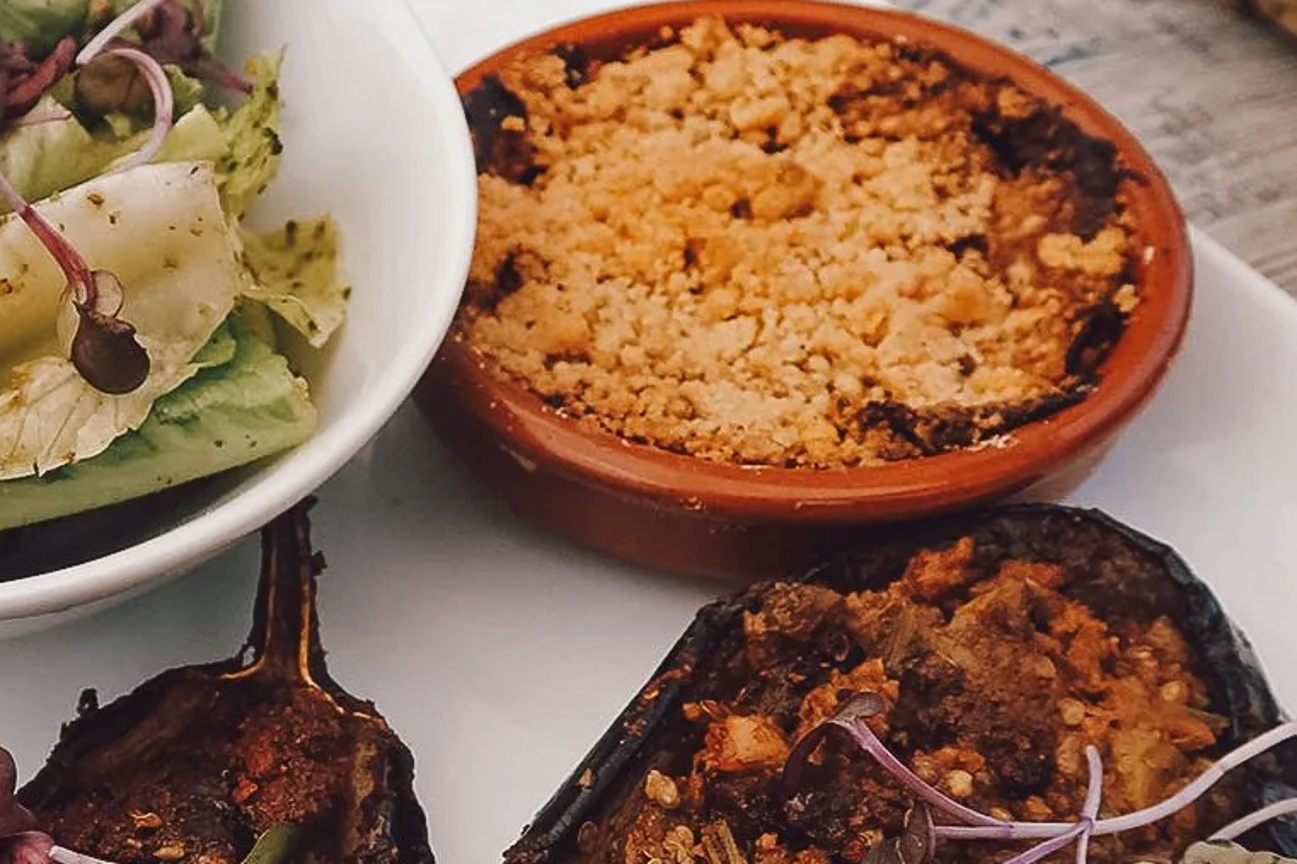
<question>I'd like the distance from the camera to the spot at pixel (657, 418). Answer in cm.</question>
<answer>Roughly 35.1 cm from the viewpoint.</answer>
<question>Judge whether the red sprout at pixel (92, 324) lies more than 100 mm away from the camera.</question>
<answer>Yes.</answer>
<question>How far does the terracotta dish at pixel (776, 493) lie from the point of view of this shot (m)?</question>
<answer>0.338 m from the camera.</answer>
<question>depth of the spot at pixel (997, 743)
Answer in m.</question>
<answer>Roughly 0.311 m from the viewpoint.</answer>
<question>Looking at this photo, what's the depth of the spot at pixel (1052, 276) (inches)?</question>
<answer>About 14.6 in from the camera.</answer>
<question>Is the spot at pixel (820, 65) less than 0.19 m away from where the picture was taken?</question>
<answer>No.</answer>
